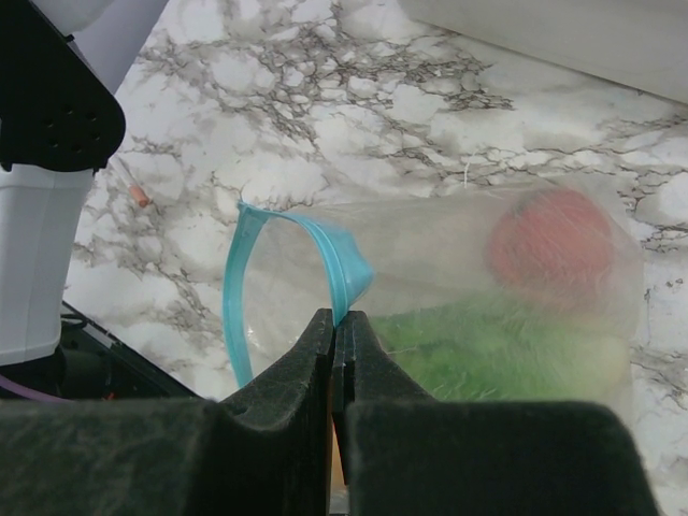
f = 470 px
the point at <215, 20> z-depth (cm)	64
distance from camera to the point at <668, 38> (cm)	30
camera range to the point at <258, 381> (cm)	9
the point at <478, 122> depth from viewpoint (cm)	44
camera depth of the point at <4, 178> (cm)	30
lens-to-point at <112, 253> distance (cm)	58
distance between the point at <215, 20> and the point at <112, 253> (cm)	34
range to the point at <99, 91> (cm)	29
